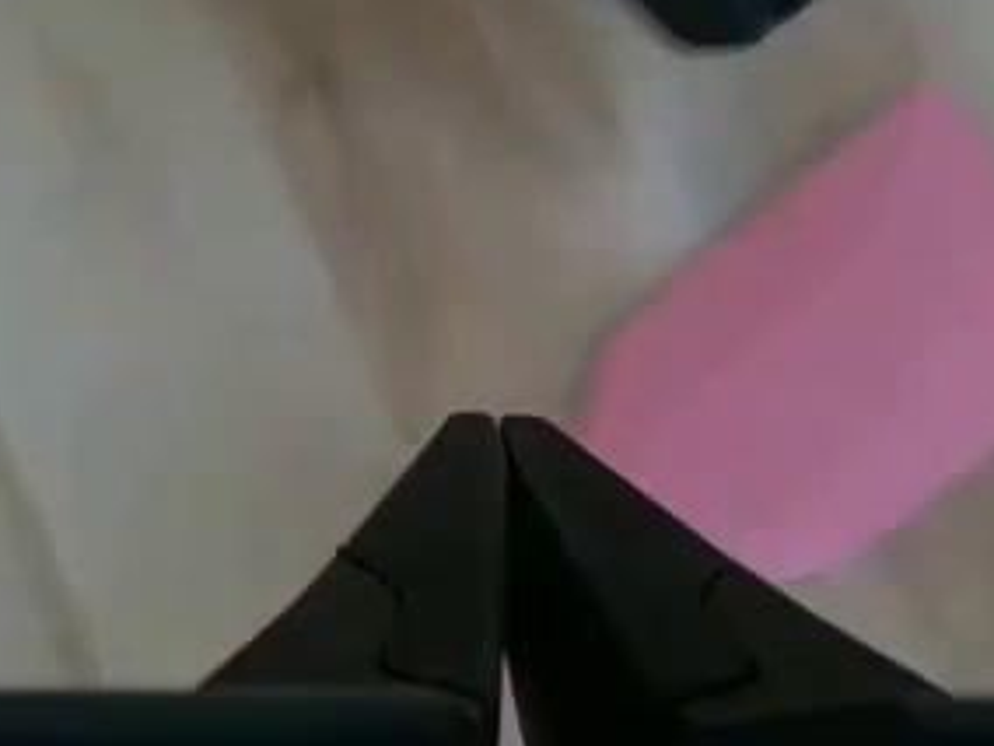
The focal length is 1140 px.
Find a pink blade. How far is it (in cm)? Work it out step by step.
Location: (848, 351)
Opposite edges: (738, 224), (944, 486)
Size in the image = √((944 - 738)² + (486 - 224)²) = 333 px
Actual size ≈ 4.0 cm
Depth = focal length · actual size / size in the image = 1140 · 4.0 / 333 = 13.7 cm
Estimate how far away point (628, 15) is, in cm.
14.1
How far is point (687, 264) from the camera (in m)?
0.139
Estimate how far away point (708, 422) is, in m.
0.132
